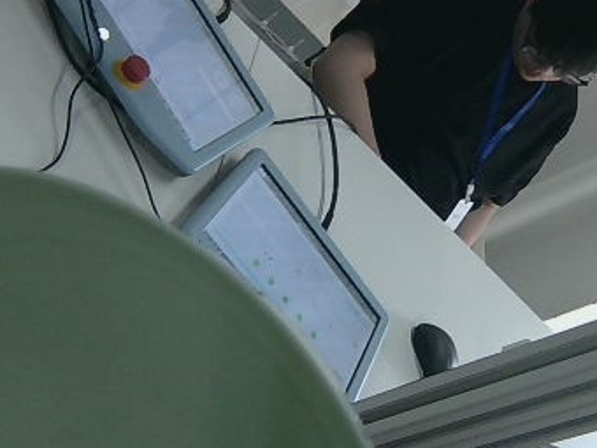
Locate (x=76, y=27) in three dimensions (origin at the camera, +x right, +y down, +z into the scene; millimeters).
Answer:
(-231, -205, 869)

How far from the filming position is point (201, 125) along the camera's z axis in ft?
3.147

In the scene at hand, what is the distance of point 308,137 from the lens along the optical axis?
117.7 centimetres

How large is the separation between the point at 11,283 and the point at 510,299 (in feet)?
4.553

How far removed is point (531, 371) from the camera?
44.8 centimetres

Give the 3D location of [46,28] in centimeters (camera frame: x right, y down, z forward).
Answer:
(-26.3, -20.4, 87.4)

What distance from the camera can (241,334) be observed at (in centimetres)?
21.1

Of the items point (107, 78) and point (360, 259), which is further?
point (360, 259)

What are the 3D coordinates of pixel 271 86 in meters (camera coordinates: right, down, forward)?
(-0.038, -0.193, 1.151)

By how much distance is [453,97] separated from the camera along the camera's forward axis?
152.9cm

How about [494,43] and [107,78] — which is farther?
[494,43]

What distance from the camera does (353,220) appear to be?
1.184 metres

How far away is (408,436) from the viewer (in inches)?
19.84

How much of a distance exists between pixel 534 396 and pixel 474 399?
0.035 meters

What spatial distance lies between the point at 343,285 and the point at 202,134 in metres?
0.270

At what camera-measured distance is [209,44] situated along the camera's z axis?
1034 millimetres

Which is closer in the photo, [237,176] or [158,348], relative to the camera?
[158,348]

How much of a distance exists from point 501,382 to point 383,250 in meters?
0.762

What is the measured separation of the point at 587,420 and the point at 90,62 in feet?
2.079

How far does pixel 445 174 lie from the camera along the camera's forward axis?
1566mm

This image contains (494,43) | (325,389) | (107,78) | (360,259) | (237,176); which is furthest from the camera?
(494,43)

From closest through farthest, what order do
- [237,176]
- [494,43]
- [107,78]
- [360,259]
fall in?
[107,78]
[237,176]
[360,259]
[494,43]

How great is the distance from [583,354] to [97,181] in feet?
1.839
